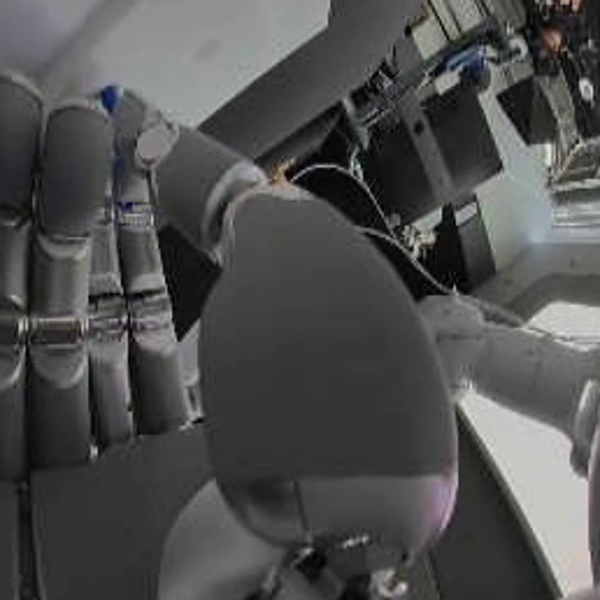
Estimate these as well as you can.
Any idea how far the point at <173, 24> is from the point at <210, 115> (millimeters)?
~132 mm

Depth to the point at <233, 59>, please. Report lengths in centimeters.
~15.8 cm

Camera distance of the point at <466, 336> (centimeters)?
~42.8 cm

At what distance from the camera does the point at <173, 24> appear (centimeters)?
~9.3 cm

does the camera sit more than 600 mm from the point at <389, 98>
yes

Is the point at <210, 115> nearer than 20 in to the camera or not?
yes

